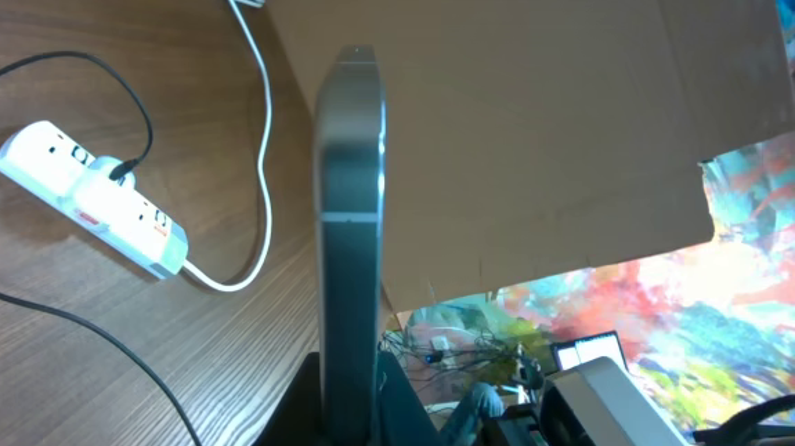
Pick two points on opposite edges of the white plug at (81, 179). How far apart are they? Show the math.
Real size: about 20.4 cm
Endpoints: (14, 135), (188, 251)
Size in the image = sqrt((188 - 14)^2 + (251 - 135)^2) = 209 px
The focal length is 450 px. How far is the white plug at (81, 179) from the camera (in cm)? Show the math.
Distance = focal length * real size / size in the image = 450 * 20.4 / 209 = 43.9 cm
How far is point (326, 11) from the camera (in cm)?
88.5
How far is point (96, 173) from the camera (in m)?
0.418
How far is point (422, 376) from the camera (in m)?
2.513
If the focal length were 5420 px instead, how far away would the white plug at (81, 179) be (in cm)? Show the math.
Distance = focal length * real size / size in the image = 5420 * 20.4 / 209 = 529.0 cm
